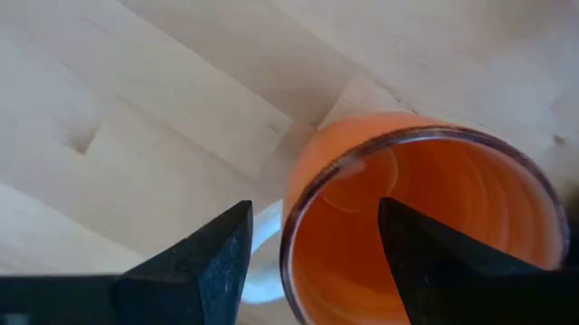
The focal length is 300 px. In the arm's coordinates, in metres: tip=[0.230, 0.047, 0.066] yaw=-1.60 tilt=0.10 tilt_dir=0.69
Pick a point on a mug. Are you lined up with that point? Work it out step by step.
Mug: pixel (411, 158)
Spot straight below the gripper: (313, 158)
Error right in the picture ~ 0.055 m
Error up in the picture ~ 0.006 m
Picture right, in the arm's axes = (cos(yaw), sin(yaw)) = (cos(-1.60), sin(-1.60)) = (-0.029, -1.000)
Picture up, in the arm's axes = (-sin(yaw), cos(yaw)) = (1.000, -0.029)
Move = error right * picture right + error up * picture up = 0.055 * (-0.029, -1.000) + 0.006 * (1.000, -0.029) = (0.004, -0.055) m
Goal = tip + move = (0.230, 0.047) + (0.004, -0.055) = (0.234, -0.008) m
Length of the move = sqrt(0.004**2 + (-0.055)**2) = 0.055 m
Lined up (within 0.02 m)? 0.055 >= 0.02, so no
